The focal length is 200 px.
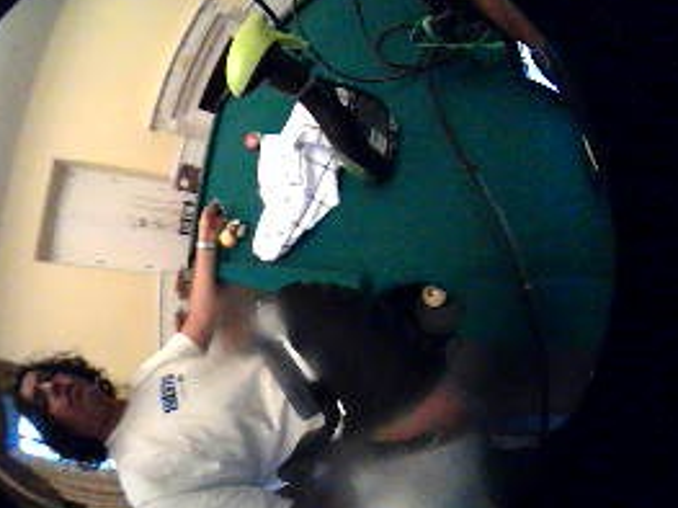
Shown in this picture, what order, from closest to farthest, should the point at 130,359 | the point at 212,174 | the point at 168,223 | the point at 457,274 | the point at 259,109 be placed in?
1. the point at 457,274
2. the point at 259,109
3. the point at 212,174
4. the point at 130,359
5. the point at 168,223

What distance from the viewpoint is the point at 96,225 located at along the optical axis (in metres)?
1.23

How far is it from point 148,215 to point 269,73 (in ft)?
9.39

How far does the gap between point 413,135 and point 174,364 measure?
70.9cm

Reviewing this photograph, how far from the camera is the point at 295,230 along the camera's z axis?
35.0cm

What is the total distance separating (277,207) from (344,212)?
14.8 cm

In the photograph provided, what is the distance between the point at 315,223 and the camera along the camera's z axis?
359mm

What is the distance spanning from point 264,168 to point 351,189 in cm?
27.3

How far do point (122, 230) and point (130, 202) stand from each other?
407mm

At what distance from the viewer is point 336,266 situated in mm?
330

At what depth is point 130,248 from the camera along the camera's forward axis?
61.01 inches

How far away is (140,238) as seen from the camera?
1.66m

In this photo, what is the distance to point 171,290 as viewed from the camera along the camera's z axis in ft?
6.00

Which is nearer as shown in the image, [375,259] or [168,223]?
[375,259]

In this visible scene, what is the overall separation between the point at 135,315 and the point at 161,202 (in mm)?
1536

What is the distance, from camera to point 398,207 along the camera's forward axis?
0.888ft

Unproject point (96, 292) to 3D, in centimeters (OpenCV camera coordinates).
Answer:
(-267.6, 47.5, 112.6)

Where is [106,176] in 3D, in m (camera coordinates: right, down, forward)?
(-2.918, -1.095, 1.317)

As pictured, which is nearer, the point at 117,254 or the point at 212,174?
the point at 212,174

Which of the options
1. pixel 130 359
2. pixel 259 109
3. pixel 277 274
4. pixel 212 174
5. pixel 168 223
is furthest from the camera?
pixel 168 223

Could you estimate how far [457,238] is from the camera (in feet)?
0.72

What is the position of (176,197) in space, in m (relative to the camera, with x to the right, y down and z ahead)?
(-2.115, -0.802, 2.021)
